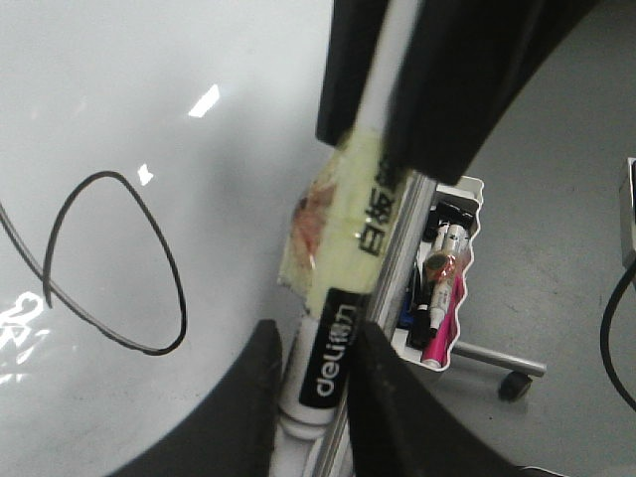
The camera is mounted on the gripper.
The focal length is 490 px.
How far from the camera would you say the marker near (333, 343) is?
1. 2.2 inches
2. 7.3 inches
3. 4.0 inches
3
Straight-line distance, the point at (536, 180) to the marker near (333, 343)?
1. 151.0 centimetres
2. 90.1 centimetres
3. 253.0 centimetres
1
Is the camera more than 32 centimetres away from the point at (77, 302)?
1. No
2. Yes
1
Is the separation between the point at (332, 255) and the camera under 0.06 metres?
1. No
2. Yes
1
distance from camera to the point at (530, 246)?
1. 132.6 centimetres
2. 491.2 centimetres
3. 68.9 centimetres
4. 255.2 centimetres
1
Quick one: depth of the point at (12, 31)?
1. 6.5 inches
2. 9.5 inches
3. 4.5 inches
1
